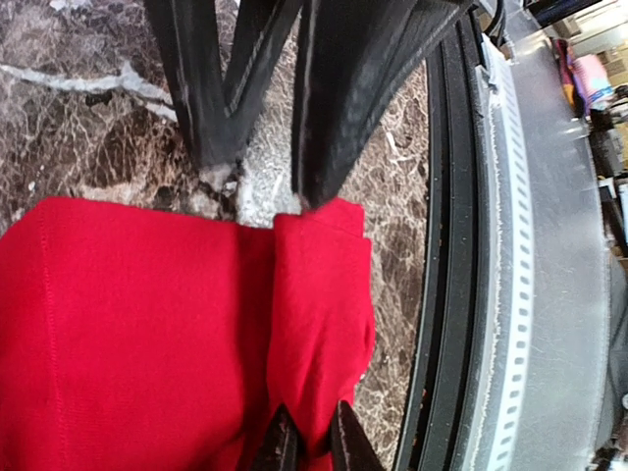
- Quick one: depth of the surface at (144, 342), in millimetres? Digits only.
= 77
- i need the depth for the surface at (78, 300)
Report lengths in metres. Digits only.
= 0.070
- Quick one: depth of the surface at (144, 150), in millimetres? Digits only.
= 90
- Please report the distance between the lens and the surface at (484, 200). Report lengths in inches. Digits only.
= 7.2
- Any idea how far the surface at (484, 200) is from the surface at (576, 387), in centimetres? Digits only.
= 27.6
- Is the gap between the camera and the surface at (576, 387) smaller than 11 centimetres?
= no
